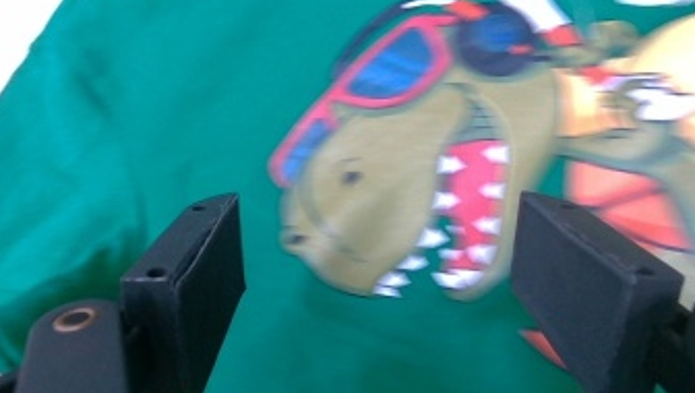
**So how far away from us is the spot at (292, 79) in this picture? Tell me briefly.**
I'd estimate 16.5 cm.

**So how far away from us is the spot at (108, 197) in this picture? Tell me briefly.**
I'd estimate 16.4 cm.

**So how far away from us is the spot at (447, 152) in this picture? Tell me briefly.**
I'd estimate 13.9 cm.

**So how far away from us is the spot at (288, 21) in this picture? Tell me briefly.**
I'd estimate 17.8 cm.

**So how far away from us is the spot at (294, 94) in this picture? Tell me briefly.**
I'd estimate 16.3 cm.

